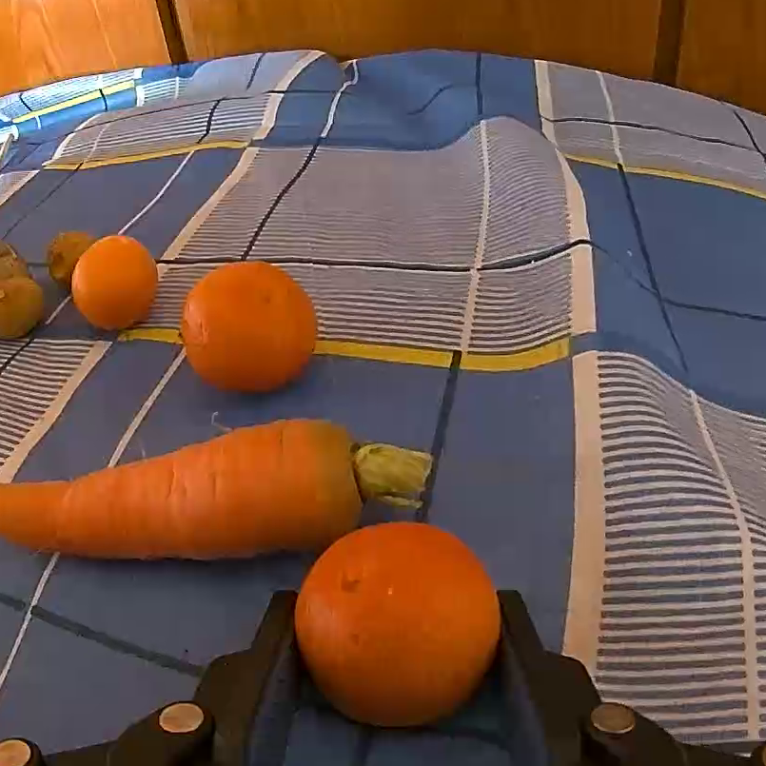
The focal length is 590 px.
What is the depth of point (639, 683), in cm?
10.9
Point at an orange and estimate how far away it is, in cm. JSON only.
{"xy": [400, 626], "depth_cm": 9.4}
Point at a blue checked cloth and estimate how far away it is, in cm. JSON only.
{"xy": [742, 284], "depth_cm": 19.8}
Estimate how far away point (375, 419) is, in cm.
16.6
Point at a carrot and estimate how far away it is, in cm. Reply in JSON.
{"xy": [178, 496], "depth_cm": 12.6}
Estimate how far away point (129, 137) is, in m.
0.317
